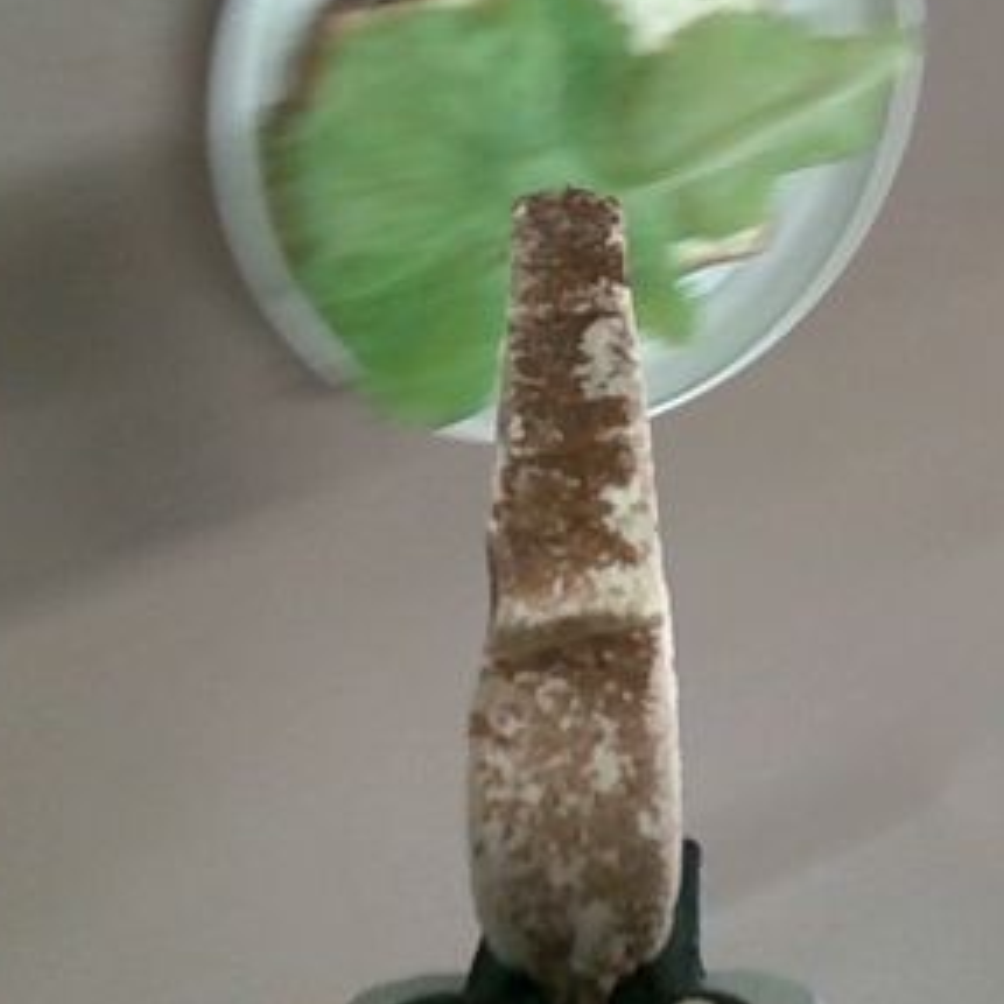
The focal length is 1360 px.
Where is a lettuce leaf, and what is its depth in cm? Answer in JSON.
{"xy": [449, 113], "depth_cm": 34.9}
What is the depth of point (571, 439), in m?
0.164
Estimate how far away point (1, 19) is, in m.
0.305
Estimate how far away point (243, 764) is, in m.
0.440
